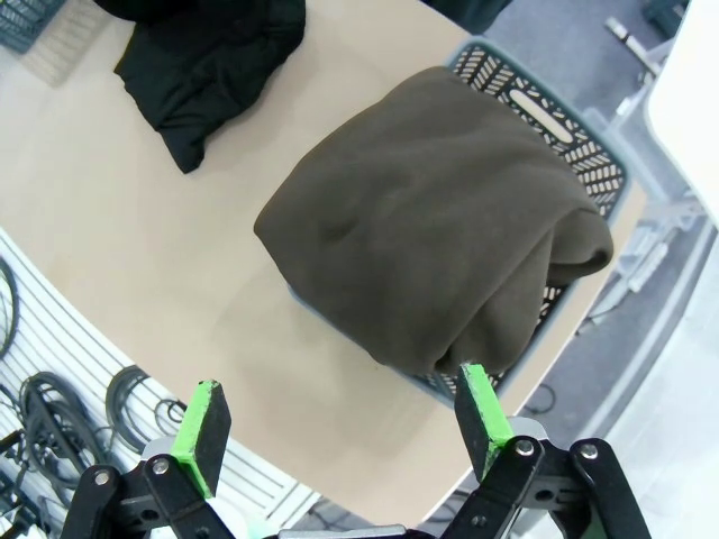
Query: Can you tell how far pixel column 319, row 338 is from the camera?
Result: Approximately 46.9 cm.
Query: Can you tell how far pixel column 418, row 282 is from the camera?
Result: Approximately 24.5 cm.
Query: Can you tell how far pixel column 452, row 283 is from the camera?
Result: Approximately 23.5 cm.
Query: Can you tell how far pixel column 526, row 126 is from the camera?
Result: Approximately 30.4 cm.
Query: Can you tell how far pixel column 391, row 344 is from the camera?
Result: Approximately 27.4 cm.
Query: Can you tell how far pixel column 324, row 70 is from the camera?
Result: Approximately 45.0 cm.
Query: From pixel column 391, row 344, how far is pixel column 452, row 283?
Result: Straight line: 6.6 cm.
